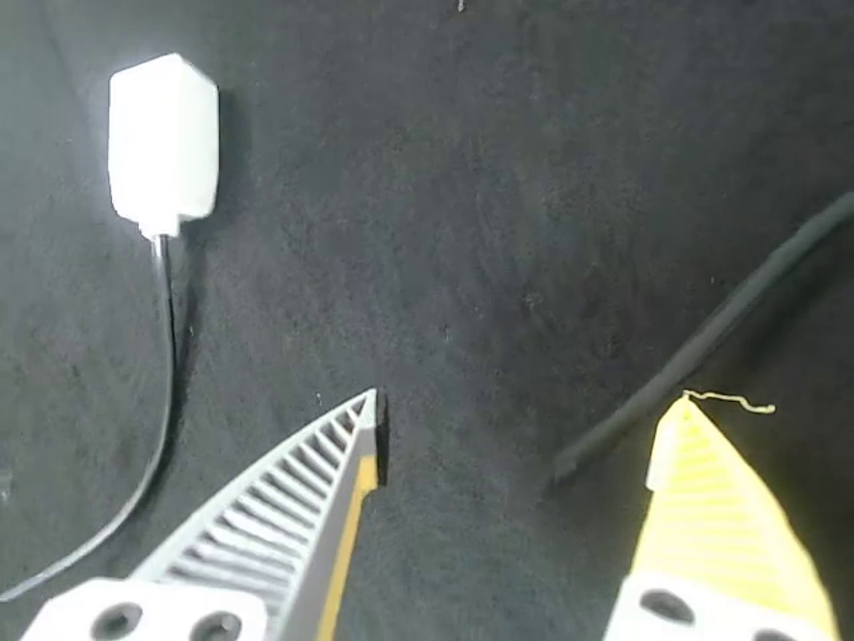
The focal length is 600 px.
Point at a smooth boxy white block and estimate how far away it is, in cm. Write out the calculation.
Pixel: (164, 110)
Endpoints: (163, 56), (163, 234)
Apparent size = 234 - 56 = 178 px
Real size ≈ 7.3 cm
Distance from the camera = focal length × real size / apparent size = 600 × 7.3 / 178 = 24.6 cm
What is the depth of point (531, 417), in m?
0.174
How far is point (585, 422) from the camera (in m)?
0.166
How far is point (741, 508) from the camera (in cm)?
9.5
